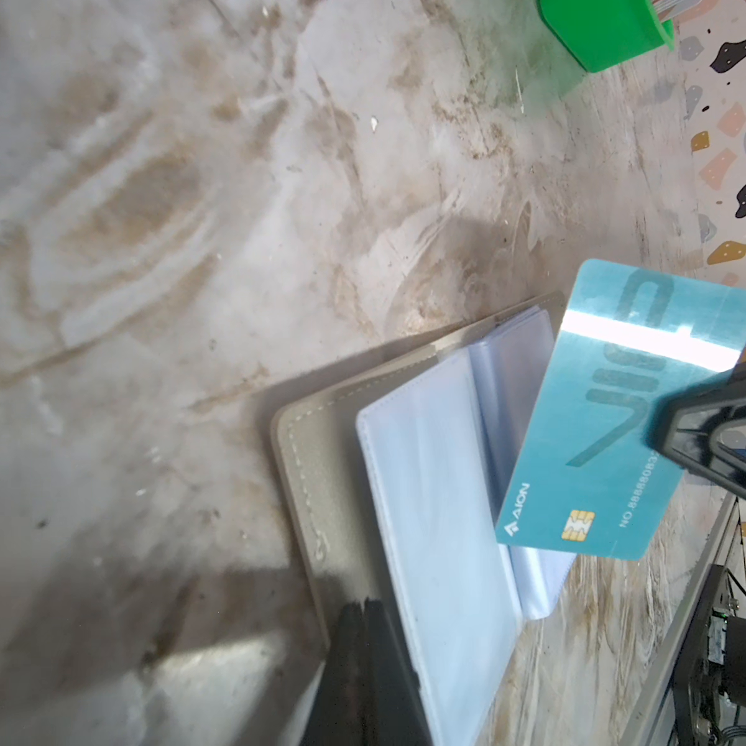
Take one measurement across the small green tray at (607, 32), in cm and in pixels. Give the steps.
Real size ≈ 6.1 cm
Edges: (556, 36), (673, 36)
Size in pixels = 673 - 556 = 117 px
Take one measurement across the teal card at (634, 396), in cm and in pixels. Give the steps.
Real size ≈ 8.5 cm
Edges: (584, 553), (673, 277)
Size in pixels = √((673 - 584)² + (553 - 277)²) = 290 px
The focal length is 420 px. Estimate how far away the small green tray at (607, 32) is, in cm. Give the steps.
Distance from the camera = focal length × real size / size in pixels = 420 × 6.1 / 117 = 21.9 cm
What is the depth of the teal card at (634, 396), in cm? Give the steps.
Distance from the camera = focal length × real size / size in pixels = 420 × 8.5 / 290 = 12.3 cm
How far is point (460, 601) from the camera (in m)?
0.120
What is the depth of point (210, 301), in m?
0.084
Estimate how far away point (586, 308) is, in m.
0.114
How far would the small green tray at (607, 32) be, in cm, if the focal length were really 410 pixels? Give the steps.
Distance from the camera = focal length × real size / size in pixels = 410 × 6.1 / 117 = 21.4 cm
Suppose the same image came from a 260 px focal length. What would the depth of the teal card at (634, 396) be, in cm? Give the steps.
Distance from the camera = focal length × real size / size in pixels = 260 × 8.5 / 290 = 7.6 cm
